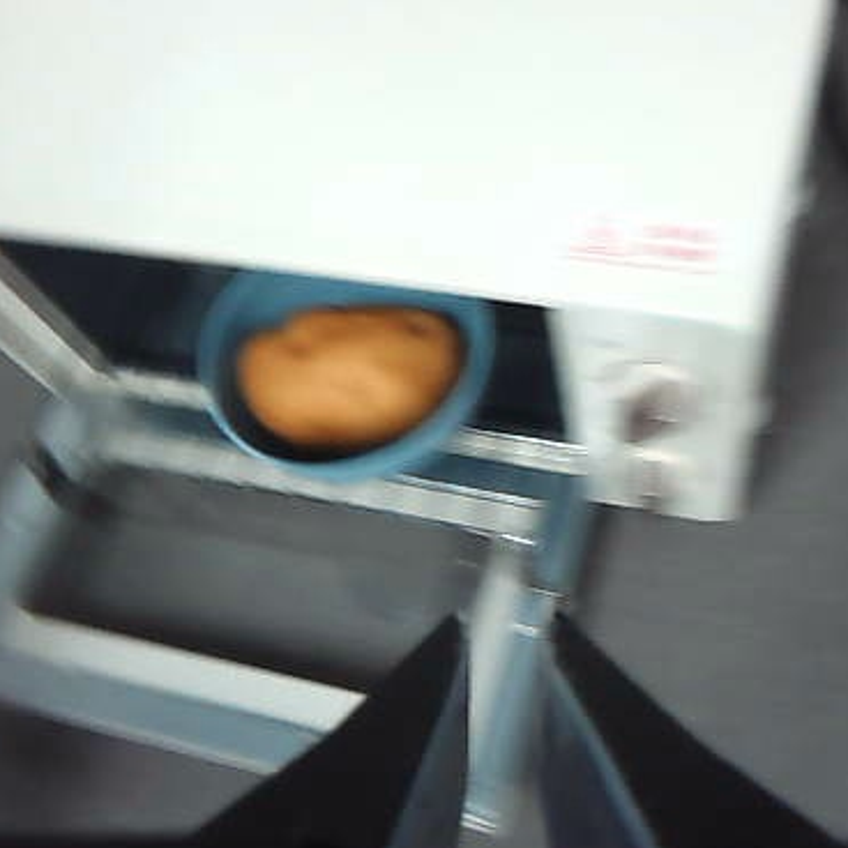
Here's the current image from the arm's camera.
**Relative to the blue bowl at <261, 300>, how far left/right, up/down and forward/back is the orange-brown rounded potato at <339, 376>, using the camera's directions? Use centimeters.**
right 3.6; down 3.3; back 2.1

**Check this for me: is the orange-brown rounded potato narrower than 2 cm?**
no

